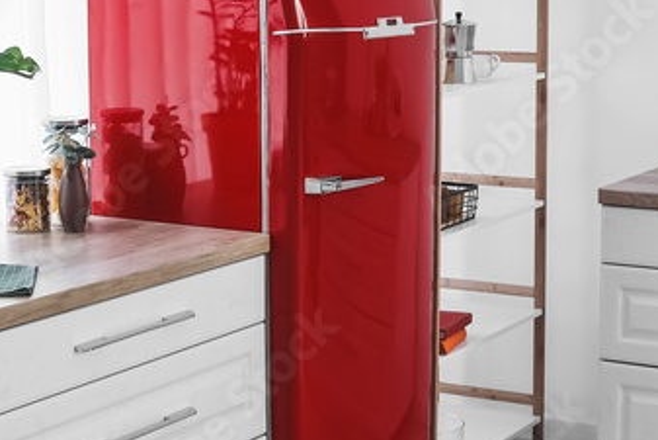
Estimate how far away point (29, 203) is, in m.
3.078
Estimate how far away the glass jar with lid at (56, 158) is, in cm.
310.9
